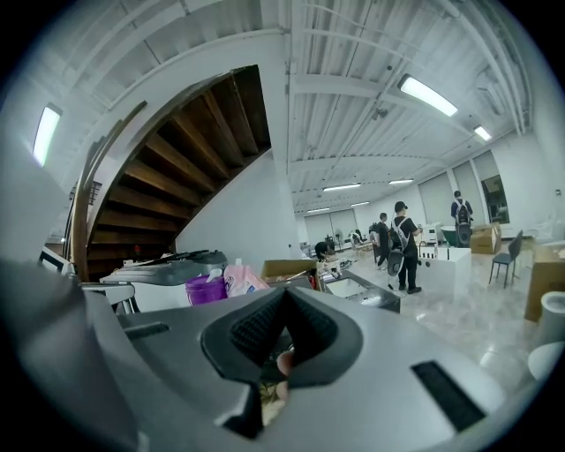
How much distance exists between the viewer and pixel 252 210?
1.794 meters

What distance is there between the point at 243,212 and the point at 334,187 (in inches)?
110.19

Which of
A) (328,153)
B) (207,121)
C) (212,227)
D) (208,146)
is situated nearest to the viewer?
(207,121)

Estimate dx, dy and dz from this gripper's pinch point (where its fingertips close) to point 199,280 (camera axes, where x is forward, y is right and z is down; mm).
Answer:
(333, -333, 171)

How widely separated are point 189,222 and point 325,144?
253.9 cm

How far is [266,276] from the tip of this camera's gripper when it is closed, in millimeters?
1262

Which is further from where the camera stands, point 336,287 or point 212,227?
point 212,227

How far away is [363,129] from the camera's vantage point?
1691mm

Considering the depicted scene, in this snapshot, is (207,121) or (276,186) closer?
(207,121)

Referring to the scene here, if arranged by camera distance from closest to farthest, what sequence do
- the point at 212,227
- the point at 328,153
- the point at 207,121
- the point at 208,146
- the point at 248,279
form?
the point at 248,279 → the point at 207,121 → the point at 208,146 → the point at 212,227 → the point at 328,153

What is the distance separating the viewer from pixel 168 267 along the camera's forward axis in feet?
1.956

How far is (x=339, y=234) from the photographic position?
16.027 feet

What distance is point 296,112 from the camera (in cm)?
136.2

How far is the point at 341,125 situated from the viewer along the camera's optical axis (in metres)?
1.629

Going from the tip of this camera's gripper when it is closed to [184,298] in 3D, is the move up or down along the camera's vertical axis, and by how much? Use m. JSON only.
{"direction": "down", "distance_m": 0.374}

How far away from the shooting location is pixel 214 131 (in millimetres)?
1039

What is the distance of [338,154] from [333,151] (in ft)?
0.704

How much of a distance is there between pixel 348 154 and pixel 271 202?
197.8 cm

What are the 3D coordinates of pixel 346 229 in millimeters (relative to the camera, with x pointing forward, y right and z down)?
(4903, 2301, 276)

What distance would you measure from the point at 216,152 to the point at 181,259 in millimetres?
1254

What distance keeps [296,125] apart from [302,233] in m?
3.689

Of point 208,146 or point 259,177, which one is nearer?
point 208,146

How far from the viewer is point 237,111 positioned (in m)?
1.015

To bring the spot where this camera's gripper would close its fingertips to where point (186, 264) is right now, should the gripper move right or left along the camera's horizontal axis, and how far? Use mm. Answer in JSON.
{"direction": "left", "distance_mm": 642}

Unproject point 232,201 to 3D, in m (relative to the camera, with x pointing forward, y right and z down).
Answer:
(1.773, -0.767, -0.298)

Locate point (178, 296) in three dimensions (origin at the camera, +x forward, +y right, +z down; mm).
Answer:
(549, -590, 400)

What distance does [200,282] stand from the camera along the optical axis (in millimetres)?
404
